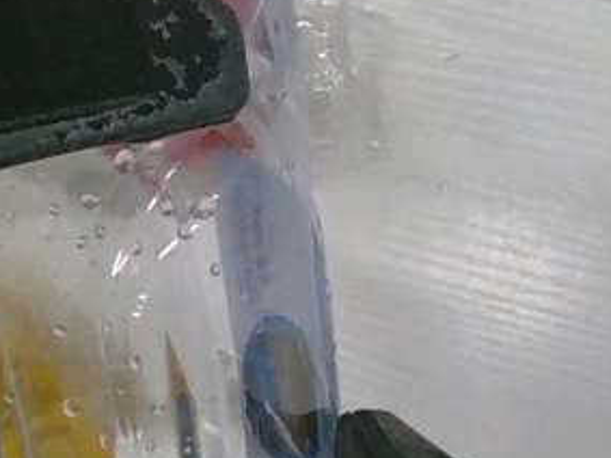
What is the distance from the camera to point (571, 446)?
312 millimetres

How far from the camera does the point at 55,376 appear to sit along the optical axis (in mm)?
120

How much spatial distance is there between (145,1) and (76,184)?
26mm

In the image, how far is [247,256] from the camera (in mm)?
124

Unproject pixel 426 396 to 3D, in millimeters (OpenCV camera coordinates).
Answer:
(40, 58, 325)

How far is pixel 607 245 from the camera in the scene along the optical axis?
0.322m

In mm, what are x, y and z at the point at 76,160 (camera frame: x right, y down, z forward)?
(-29, -9, 116)

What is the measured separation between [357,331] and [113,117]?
0.777 feet

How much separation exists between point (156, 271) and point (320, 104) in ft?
0.782

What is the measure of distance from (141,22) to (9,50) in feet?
0.049

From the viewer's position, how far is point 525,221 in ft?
1.080

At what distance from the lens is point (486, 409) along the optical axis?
0.319m

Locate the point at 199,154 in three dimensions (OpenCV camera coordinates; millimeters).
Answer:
(-14, -9, 120)

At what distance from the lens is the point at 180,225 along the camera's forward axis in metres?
0.120

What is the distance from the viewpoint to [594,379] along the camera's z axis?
31.5cm

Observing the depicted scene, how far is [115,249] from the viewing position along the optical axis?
4.67 inches
